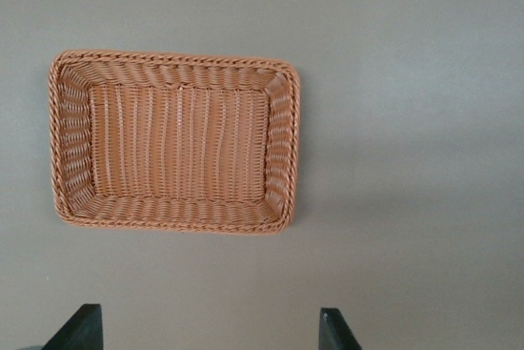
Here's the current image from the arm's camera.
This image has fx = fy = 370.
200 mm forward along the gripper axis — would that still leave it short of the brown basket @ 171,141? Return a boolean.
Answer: True
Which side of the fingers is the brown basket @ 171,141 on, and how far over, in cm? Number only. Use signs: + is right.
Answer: -8.9
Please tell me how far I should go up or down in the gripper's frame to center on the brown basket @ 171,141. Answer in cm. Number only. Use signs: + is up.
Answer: 9.8
